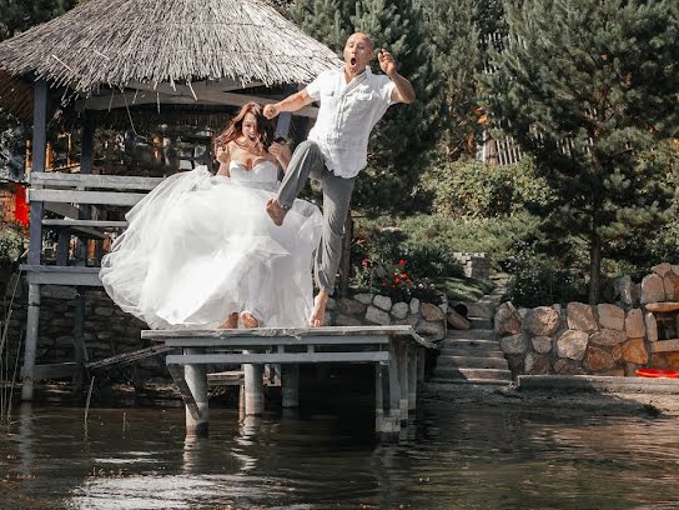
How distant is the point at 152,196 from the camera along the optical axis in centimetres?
1319

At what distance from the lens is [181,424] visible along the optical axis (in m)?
14.5

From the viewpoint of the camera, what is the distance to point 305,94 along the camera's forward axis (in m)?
12.1

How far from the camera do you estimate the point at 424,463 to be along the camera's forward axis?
11.3 meters

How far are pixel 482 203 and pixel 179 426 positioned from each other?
53.5 feet

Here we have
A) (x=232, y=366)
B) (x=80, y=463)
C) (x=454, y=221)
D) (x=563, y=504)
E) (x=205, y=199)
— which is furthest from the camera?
(x=454, y=221)

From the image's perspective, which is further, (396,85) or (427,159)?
(427,159)

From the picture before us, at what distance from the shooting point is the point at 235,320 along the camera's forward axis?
41.4 feet

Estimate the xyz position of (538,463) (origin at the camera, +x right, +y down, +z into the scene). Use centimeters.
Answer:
(164, 171, 1145)

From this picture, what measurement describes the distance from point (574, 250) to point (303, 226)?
1139 centimetres

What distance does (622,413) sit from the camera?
17.5 m

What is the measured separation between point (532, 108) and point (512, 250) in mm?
4278

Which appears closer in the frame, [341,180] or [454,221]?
[341,180]

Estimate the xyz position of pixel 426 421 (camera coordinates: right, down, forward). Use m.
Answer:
(0.95, 1.83, 15.24)

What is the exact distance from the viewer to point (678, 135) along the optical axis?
2199 centimetres

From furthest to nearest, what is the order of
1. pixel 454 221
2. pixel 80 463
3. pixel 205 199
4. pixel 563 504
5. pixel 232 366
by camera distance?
pixel 454 221 > pixel 232 366 > pixel 205 199 > pixel 80 463 > pixel 563 504

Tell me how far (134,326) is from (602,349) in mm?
6808

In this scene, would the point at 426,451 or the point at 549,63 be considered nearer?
the point at 426,451

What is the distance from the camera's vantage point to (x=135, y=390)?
1850 cm

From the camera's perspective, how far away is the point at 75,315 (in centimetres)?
1898

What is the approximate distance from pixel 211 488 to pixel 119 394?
8.85 metres

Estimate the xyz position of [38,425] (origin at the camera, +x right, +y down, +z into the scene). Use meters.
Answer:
(-3.04, 1.72, 13.85)

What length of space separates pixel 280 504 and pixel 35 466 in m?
2.55
